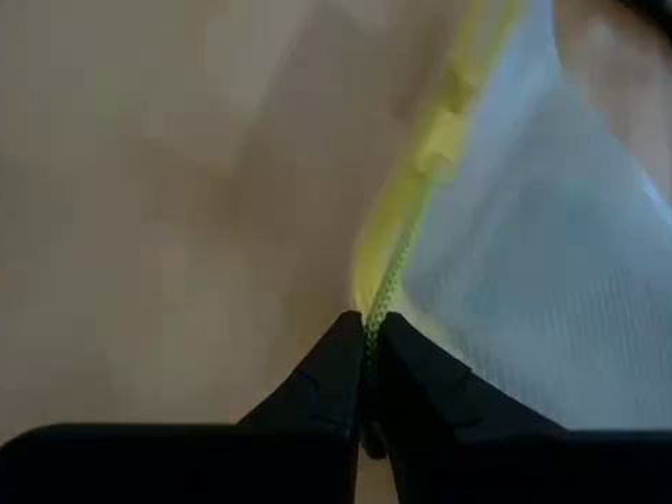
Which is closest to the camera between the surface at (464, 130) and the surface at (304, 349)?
surface at (304, 349)
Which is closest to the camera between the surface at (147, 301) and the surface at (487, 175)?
surface at (147, 301)
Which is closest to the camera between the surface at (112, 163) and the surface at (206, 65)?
surface at (112, 163)
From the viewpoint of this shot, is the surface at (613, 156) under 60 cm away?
Yes
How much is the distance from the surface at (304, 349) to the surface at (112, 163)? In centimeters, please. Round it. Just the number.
10
